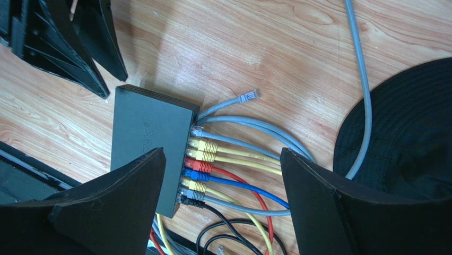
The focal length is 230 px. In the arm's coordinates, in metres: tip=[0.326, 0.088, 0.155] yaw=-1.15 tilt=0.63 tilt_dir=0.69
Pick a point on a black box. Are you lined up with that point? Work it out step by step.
Black box: at (154, 119)
Going straight down, the gripper lands at: (245, 109)
Gap right in the picture: about -0.101 m
Gap up in the picture: about -0.006 m
Picture right, in the arm's axes = (cos(yaw), sin(yaw)) = (cos(-1.15), sin(-1.15)) = (0.408, -0.913)
Picture up, in the arm's axes = (-sin(yaw), cos(yaw)) = (0.913, 0.408)
Move = gap right * picture right + gap up * picture up = -0.101 * (0.408, -0.913) + (-0.006) * (0.913, 0.408) = (-0.047, 0.090) m
Goal = tip + move = (0.326, 0.088) + (-0.047, 0.090) = (0.279, 0.178) m
Distance to move = sqrt((-0.047)^2 + 0.090^2) = 0.102 m
Lined up (within 0.02 m)? 0.102 >= 0.02, so no
